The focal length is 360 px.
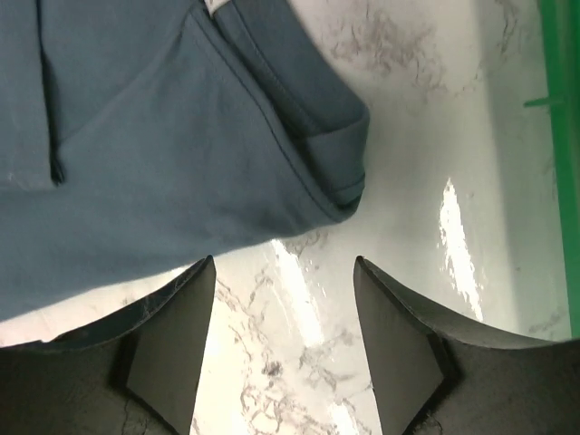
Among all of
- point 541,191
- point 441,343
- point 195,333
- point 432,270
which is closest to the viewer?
point 441,343

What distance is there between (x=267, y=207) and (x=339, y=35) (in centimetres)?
8.3

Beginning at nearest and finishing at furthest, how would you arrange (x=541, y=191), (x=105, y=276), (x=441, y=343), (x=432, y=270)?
1. (x=441, y=343)
2. (x=541, y=191)
3. (x=432, y=270)
4. (x=105, y=276)

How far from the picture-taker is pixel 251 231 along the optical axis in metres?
0.181

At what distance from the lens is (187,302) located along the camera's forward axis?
0.355 ft

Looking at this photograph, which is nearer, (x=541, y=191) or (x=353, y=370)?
(x=541, y=191)

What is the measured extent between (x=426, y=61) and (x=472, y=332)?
0.114m

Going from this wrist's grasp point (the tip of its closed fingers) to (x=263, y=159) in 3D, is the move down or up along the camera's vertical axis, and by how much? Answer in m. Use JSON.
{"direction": "up", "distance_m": 0.049}

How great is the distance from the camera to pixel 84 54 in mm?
181

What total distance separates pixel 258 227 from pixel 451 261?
0.093 meters

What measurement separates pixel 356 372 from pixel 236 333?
70mm

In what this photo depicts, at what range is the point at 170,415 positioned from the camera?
94mm

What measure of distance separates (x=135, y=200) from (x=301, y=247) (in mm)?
96

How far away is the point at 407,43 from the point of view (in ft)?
0.473

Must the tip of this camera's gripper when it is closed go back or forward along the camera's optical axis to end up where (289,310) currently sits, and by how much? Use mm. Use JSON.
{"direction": "forward", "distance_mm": 41}

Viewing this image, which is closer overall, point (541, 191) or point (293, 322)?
point (541, 191)

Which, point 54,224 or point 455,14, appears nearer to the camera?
point 455,14

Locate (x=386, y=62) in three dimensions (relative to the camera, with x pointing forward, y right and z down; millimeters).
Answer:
(148, 41, -66)

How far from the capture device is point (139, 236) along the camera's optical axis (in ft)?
0.660

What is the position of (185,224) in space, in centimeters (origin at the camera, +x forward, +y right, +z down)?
(18.9, -5.5, 0.3)

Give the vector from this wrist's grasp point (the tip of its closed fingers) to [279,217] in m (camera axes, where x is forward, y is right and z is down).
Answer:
(0.026, -0.002, -0.021)

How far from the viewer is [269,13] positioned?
15.4 cm

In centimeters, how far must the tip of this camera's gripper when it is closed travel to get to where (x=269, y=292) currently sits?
4.7

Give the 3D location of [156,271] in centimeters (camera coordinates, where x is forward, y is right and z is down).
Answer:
(20.8, -7.8, 3.1)

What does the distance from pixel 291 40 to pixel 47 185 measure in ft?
0.546

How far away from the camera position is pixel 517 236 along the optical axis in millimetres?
151

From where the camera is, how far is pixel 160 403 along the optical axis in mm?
86
